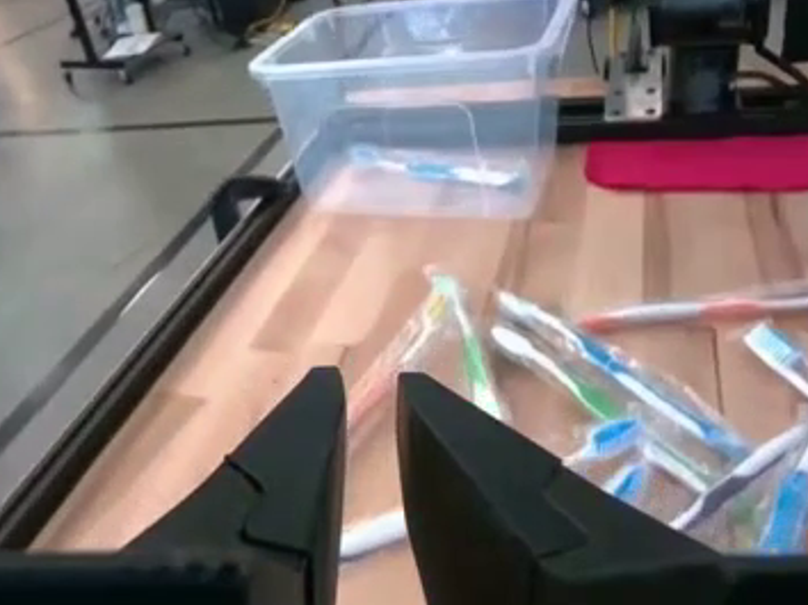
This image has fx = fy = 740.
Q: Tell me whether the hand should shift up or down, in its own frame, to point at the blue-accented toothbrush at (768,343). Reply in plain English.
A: The gripper should go down.
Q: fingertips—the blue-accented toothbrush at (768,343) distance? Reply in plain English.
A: 408 mm in a straight line.
